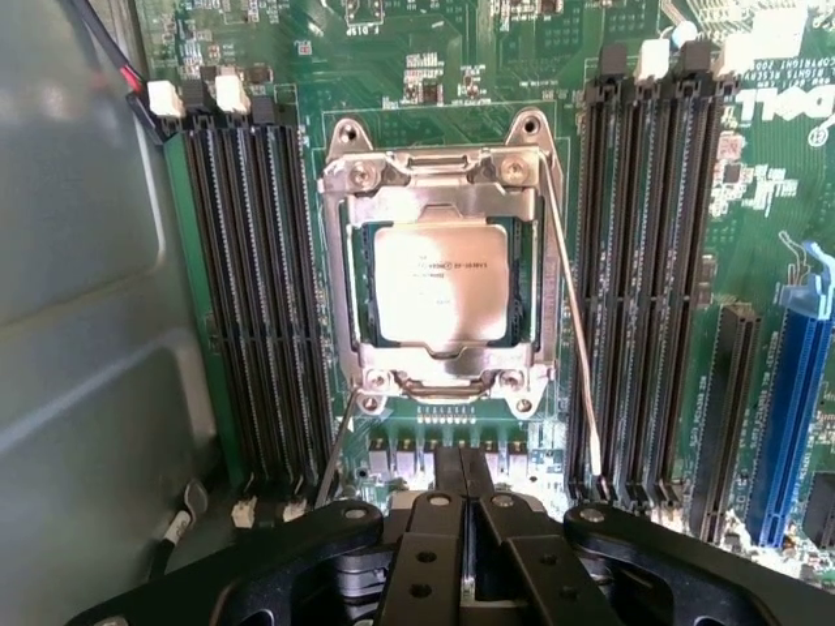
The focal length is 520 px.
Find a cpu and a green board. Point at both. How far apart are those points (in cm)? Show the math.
Cpu: pixel (444, 281), depth ≈ 16.7 cm
Green board: pixel (444, 78), depth ≈ 15.5 cm
Difference in the image plane ≈ 6.0 cm
Depth difference = 16.7 - 15.5 = 1.2 cm
Distance = sqrt(difference in the image plane^2 + depth difference^2) = sqrt(6.0^2 + 1.2^2) = 6.1 cm
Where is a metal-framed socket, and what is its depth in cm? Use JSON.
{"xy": [342, 262], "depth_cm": 17.5}
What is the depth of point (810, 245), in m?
0.145
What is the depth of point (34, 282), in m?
0.124
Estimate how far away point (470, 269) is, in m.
0.165
